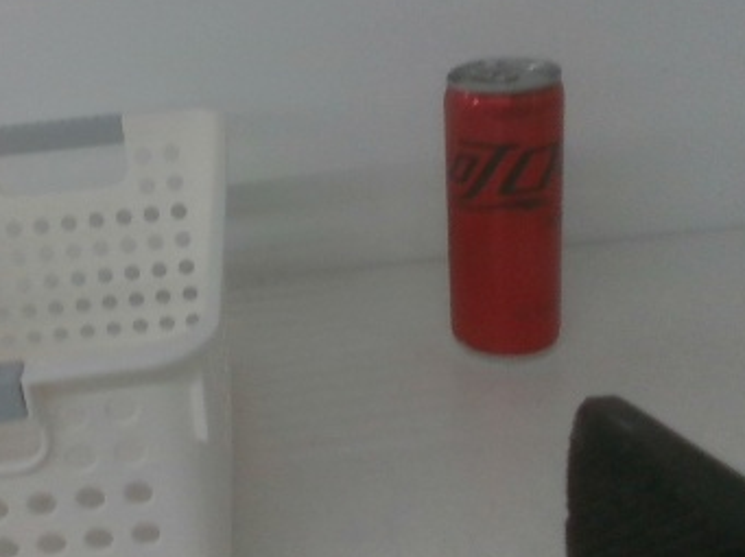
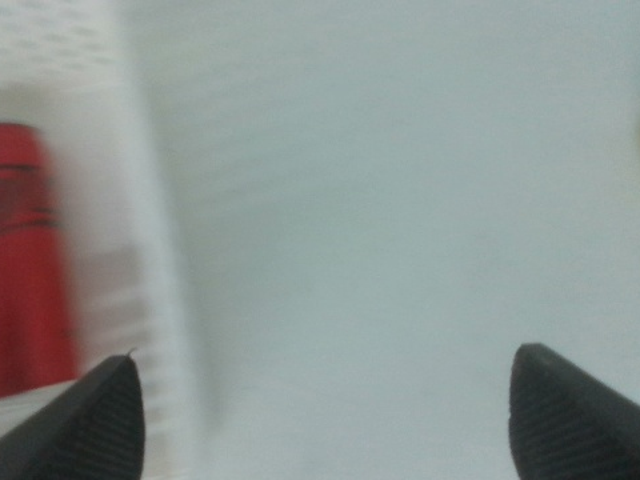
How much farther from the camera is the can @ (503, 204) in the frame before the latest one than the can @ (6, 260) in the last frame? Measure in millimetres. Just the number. 155
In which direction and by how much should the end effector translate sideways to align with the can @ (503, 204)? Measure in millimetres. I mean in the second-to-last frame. right by 122
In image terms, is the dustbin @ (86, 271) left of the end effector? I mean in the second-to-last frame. yes
